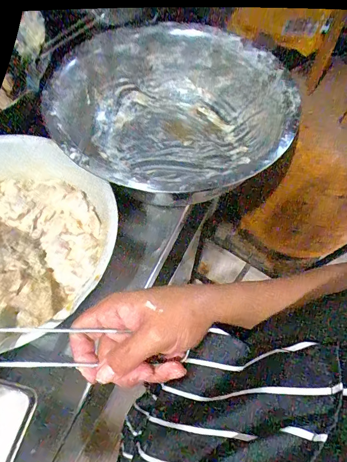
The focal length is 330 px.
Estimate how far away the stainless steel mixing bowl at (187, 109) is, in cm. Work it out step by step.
Endpoints: (41, 108), (300, 108)
True size ≈ 40.1 cm
Size in pixels = 300 - 41 = 259 px
Distance = focal length × true size / size in pixels = 330 × 40.1 / 259 = 51.1 cm
